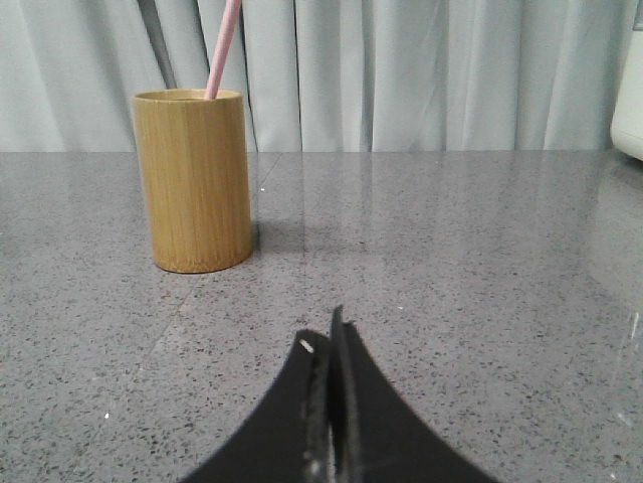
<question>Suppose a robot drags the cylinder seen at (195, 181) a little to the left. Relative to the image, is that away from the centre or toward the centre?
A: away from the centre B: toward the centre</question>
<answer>A</answer>
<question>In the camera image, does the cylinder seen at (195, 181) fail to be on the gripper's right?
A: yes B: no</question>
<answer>A</answer>
